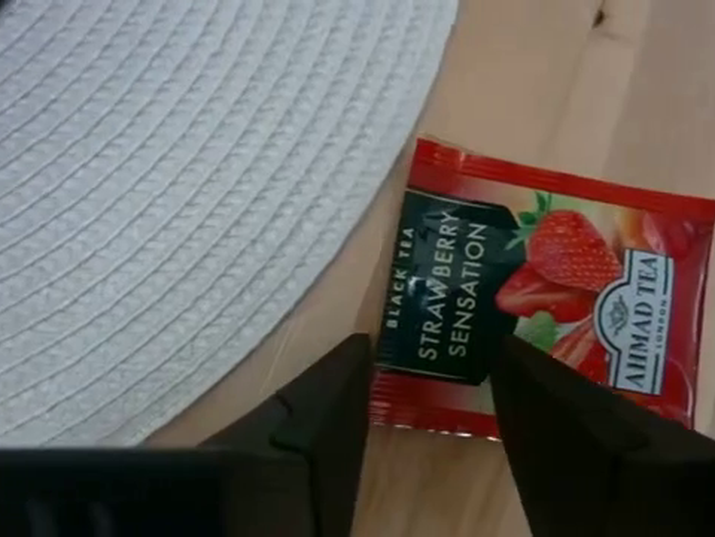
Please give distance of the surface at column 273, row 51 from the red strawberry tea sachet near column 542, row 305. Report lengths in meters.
approx. 0.084 meters
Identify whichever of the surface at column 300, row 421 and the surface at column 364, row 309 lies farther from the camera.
the surface at column 364, row 309
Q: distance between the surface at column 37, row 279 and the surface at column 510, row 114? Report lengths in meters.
approx. 0.109 meters
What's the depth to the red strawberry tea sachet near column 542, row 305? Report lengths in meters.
approx. 0.108 meters
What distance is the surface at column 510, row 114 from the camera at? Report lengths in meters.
approx. 0.112 meters
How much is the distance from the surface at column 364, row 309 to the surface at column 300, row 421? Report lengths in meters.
approx. 0.042 meters
